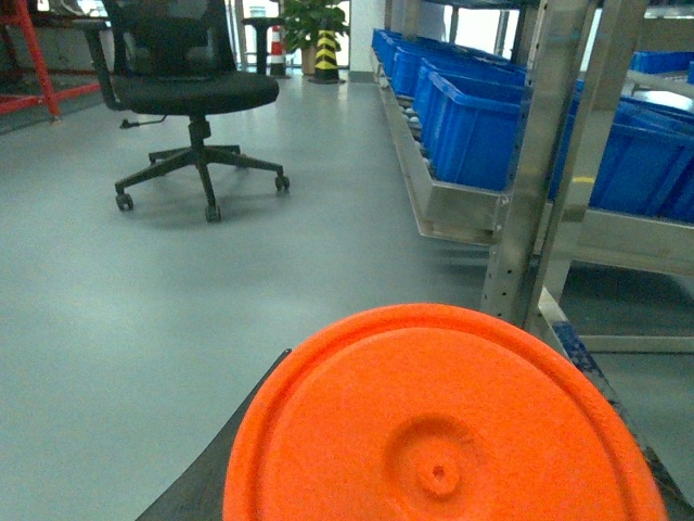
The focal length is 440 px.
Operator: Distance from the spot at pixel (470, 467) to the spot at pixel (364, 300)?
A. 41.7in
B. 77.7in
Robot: A
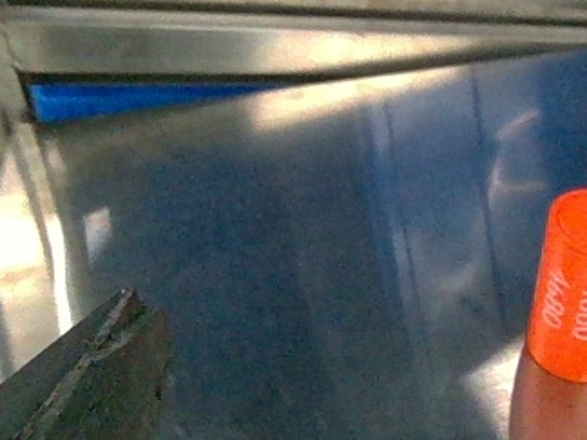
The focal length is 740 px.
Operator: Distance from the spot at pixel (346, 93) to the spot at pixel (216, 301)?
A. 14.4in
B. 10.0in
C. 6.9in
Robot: B
